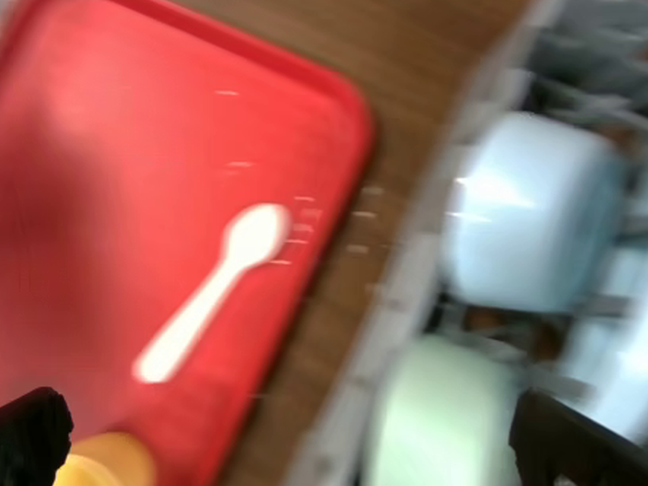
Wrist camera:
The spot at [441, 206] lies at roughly 29.0 cm from the camera.
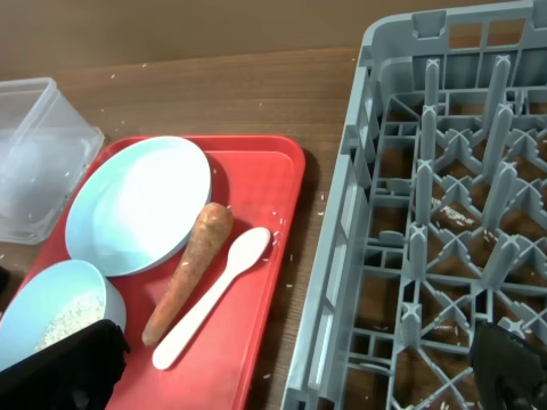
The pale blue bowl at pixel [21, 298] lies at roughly 37.8 cm from the camera.
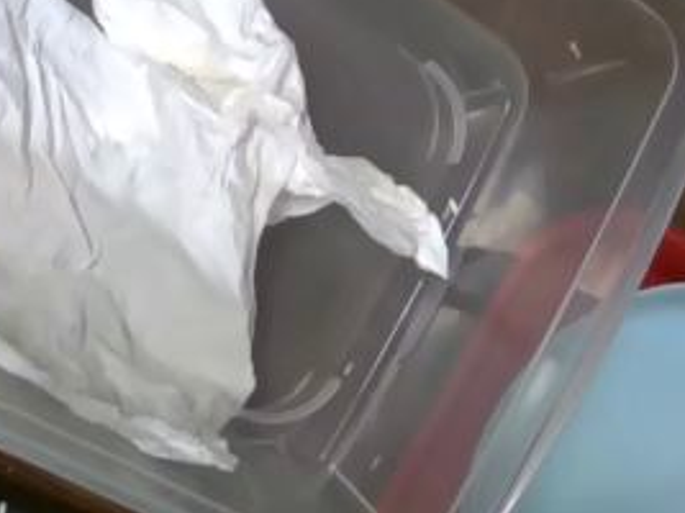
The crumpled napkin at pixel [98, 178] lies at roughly 26.6 cm from the camera.
